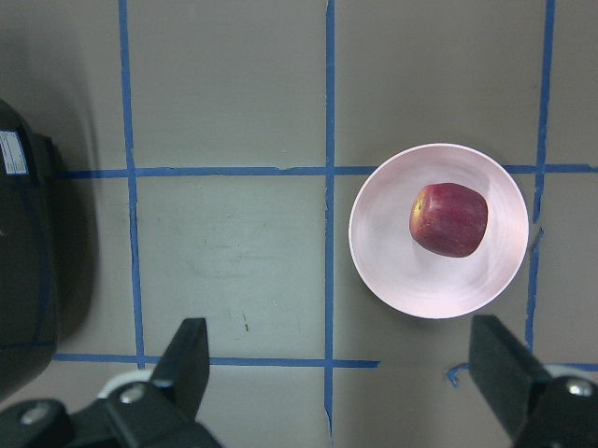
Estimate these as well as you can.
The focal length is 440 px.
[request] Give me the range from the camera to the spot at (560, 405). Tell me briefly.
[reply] The depth of the spot at (560, 405) is 0.090 m.
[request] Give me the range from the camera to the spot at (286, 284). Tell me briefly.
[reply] The depth of the spot at (286, 284) is 0.529 m.
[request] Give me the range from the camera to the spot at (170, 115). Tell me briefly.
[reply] The depth of the spot at (170, 115) is 0.511 m.
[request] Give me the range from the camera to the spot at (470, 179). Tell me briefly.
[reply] The depth of the spot at (470, 179) is 0.494 m.
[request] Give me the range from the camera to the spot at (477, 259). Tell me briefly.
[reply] The depth of the spot at (477, 259) is 0.506 m.
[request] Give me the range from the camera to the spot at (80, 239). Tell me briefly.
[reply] The depth of the spot at (80, 239) is 0.535 m.
